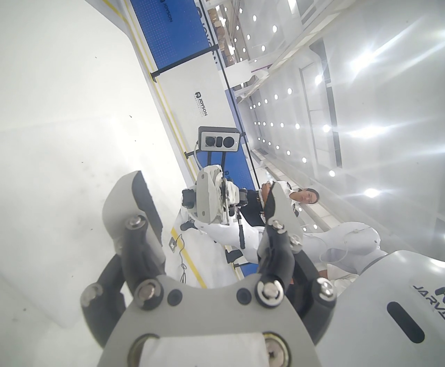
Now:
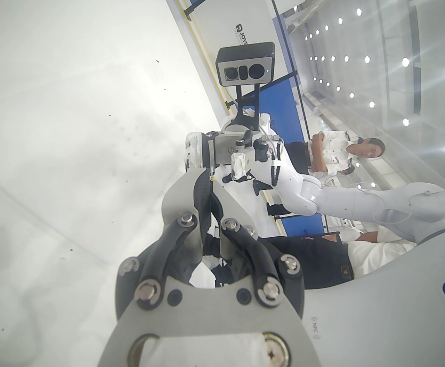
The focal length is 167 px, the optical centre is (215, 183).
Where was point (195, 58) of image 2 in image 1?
[158, 113]
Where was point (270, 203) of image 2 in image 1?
[228, 250]
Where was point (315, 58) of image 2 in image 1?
[258, 123]
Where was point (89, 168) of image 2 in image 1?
[54, 214]
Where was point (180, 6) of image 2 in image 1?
[147, 69]
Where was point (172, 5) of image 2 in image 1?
[142, 67]
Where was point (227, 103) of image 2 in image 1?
[186, 154]
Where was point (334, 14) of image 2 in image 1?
[271, 91]
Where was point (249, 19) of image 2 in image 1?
[206, 89]
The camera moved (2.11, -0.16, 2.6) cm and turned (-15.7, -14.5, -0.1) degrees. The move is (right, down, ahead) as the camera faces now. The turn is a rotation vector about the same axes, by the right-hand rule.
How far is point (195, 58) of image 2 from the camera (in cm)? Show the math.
Match in image 1: (158, 113)
Lens distortion: small
Without the rotation = (158, 113) rotated by (15.7, 14.5, 0.1) degrees = (197, 57)
Disparity in x = 197 - 195 = 2 px, too small to triangulate
Estimated depth ≈ 232.7 cm
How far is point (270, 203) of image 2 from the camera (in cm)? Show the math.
Match in image 1: (228, 250)
Lens distortion: small
Without the rotation = (228, 250) rotated by (15.7, 14.5, 0.1) degrees = (270, 203)
Disparity in x = 270 - 270 = 0 px, too small to triangulate
Estimated depth ≈ 396.7 cm
